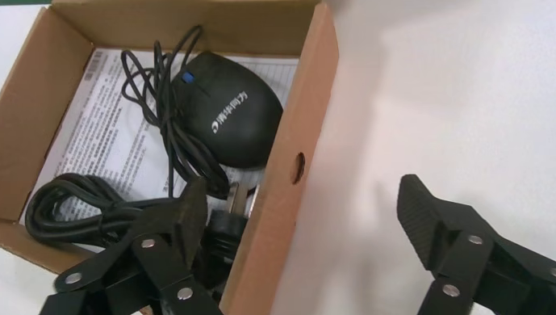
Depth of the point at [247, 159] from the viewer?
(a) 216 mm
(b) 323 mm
a
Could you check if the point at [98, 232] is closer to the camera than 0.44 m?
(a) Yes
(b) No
a
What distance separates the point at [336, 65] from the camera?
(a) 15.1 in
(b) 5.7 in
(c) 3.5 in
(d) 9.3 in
d
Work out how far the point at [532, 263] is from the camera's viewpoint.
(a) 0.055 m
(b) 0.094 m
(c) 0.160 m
b
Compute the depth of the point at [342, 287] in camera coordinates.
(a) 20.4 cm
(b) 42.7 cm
a
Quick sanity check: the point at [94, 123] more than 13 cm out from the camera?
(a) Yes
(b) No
a
